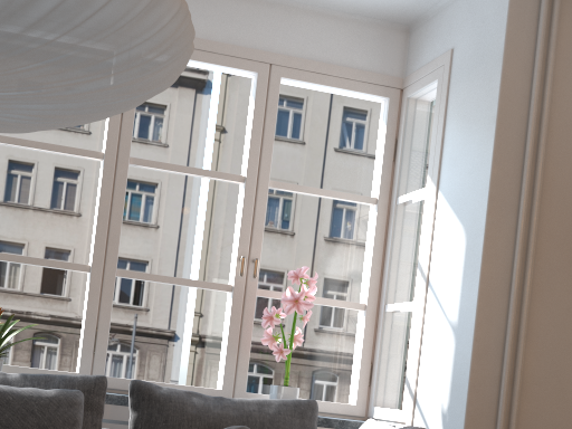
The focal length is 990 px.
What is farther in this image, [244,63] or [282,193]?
[282,193]

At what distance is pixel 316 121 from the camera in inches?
2223

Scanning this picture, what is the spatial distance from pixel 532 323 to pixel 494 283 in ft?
0.77

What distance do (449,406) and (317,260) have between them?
167 ft

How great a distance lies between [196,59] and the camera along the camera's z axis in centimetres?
482

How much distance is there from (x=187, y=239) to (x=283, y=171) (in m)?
7.01

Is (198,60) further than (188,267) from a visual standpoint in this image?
No

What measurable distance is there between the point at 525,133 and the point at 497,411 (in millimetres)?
1141

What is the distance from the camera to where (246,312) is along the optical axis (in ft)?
15.5

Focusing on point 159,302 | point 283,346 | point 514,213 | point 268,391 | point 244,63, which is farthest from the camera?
point 159,302

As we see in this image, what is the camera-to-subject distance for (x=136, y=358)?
186ft

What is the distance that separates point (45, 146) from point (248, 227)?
1028 mm

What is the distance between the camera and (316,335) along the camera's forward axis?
178 feet

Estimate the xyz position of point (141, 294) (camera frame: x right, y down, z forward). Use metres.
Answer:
(-8.45, 4.62, 57.38)

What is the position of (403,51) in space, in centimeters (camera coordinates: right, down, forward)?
(58, -80, 519)

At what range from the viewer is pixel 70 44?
1.89m

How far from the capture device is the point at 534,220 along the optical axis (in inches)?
164

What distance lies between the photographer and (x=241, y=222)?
4.78m

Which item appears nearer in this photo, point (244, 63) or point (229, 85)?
point (244, 63)

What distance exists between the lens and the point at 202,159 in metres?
58.7

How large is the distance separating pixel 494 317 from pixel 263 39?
71.0 inches

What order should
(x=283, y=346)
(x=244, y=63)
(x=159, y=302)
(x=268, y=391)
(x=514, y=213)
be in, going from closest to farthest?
(x=514, y=213), (x=283, y=346), (x=244, y=63), (x=268, y=391), (x=159, y=302)

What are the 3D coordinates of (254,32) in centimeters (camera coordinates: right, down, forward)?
(-16, -87, 494)
